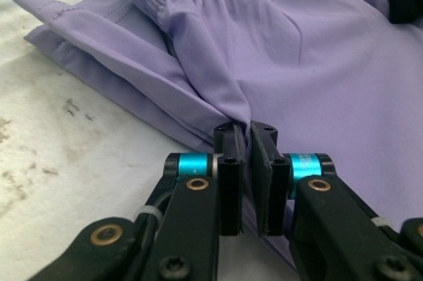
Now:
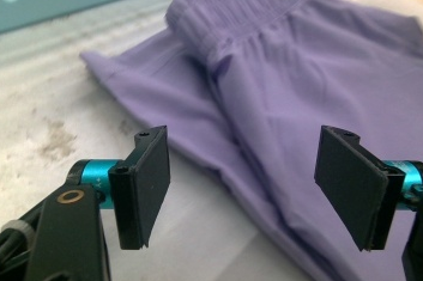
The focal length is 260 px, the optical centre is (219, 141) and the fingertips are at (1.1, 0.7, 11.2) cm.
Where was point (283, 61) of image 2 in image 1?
[253, 18]
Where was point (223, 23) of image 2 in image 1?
out of view
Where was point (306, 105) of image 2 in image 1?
[280, 68]
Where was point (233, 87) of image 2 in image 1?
[191, 52]
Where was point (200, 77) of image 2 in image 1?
[160, 35]
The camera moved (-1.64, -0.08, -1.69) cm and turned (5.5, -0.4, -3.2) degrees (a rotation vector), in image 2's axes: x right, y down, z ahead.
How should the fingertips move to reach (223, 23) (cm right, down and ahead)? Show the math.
Same point in image 1: out of view, so can't triangulate
Depth ~ 15.5 cm
Right of the camera = (x - centre x) * depth / focal length = (223 - 219) * 15.5 / 260 = 0.2 cm
Down from the camera = (y - centre y) * depth / focal length = (23 - 141) * 15.5 / 260 = -7.0 cm
Offset = (right, down, depth) - fingertips = (0.2, -7.0, 15.5) - (1.1, 0.7, 11.2) = (-0.9, -7.7, 4.3) cm
Is that point where the fingertips would close? no
